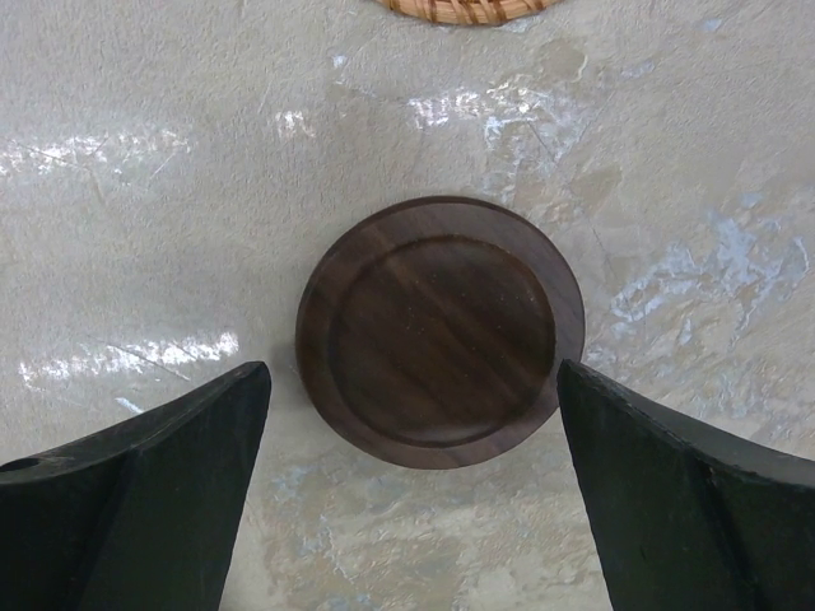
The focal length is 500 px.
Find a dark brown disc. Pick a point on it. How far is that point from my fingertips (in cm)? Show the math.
Where the fingertips would meet: at (412, 373), depth ≈ 14.9 cm
Dark brown disc: at (439, 318), depth ≈ 15.2 cm
Ahead = object depth − fingertip depth = 15.2 − 14.9 = 0.3 cm
Right of the fingertips ≈ 0.8 cm
Down from the fingertips ≈ -1.6 cm
Total distance = √(ahead² + right² + down²) = √(0.3² + 0.8² + (-1.6)²) = 1.8 cm
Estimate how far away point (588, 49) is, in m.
0.138
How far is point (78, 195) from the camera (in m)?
0.138
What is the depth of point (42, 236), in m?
0.141
